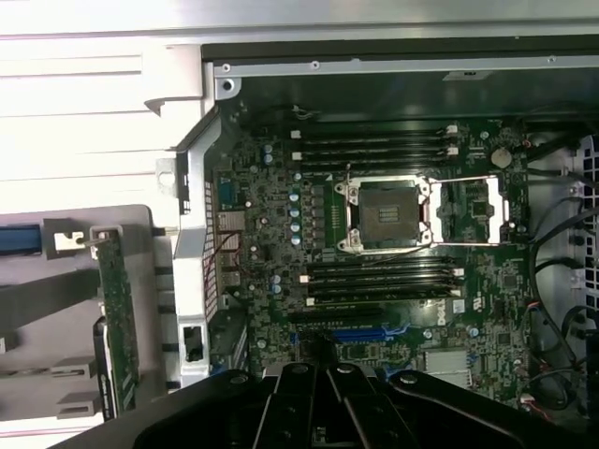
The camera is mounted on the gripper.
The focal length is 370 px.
Question: How far do you reckon the thin green board at pixel (119, 318) is from the motherboard at pixel (393, 271)? Report lengths in centimeters. Roughly is fine. Reply in plain English.
Answer: The Euclidean distance from the thin green board at pixel (119, 318) to the motherboard at pixel (393, 271) measures 25 centimetres.

Question: How much more depth does the surface at (142, 317) have than the surface at (549, 62)? Report lengths in centimeters. Roughly is fine. Reply in plain English.
Answer: Relative to the camera, the surface at (142, 317) is deeper than the surface at (549, 62) by 16 centimetres.

Question: Which sits closer to the camera, the surface at (117, 311) or the motherboard at pixel (393, 271), in this frame? Reply in plain English.
Answer: Between the motherboard at pixel (393, 271) and the surface at (117, 311), the nearer to the camera turns out to be the surface at (117, 311).

Question: Need depth of the thin green board at pixel (119, 318) from the camera. Report lengths in centimeters. Roughly is fine. Reply in plain English.
Answer: The z-distance from the camera to the thin green board at pixel (119, 318) is 31 centimetres.

Question: What depth does the camera see the surface at (187, 410) at? Report lengths in centimeters. Roughly is fine. Reply in plain English.
Answer: The surface at (187, 410) sits 9 centimetres from the camera.

